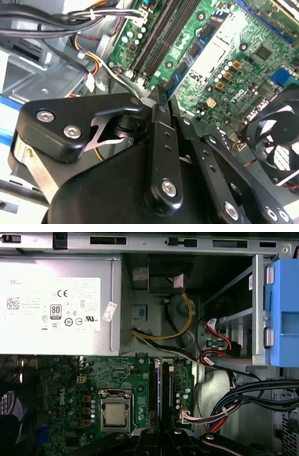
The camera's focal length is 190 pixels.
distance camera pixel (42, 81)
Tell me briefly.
It's roughly 17 centimetres from the lens.
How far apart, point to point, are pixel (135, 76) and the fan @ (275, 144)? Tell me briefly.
Straight line: 20 centimetres.
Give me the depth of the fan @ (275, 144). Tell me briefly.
22 centimetres.
